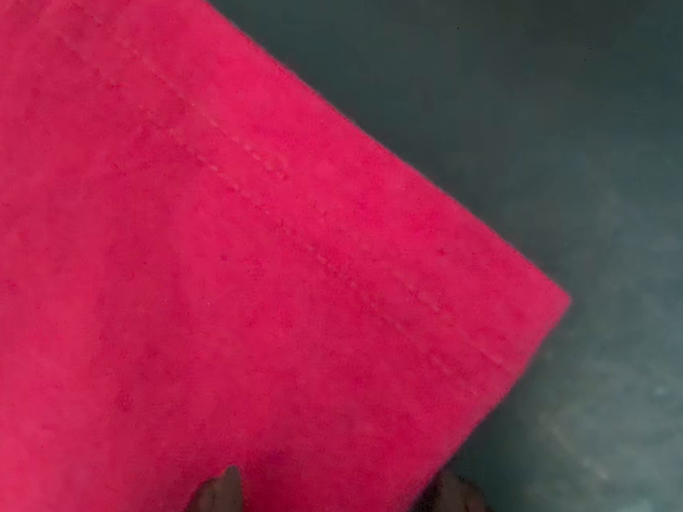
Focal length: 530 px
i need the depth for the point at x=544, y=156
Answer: It's 10.1 cm away.
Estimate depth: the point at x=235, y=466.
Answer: It's 9.8 cm away.
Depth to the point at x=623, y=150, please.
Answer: 10.1 cm or so.
